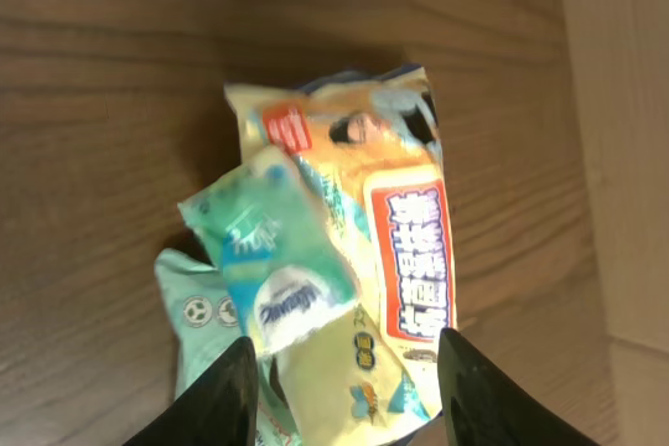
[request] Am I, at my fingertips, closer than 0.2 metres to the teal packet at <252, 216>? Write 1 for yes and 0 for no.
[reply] 1
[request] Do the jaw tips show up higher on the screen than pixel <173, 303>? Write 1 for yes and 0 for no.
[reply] 0
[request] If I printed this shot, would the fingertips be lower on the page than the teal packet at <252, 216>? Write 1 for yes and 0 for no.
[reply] 1
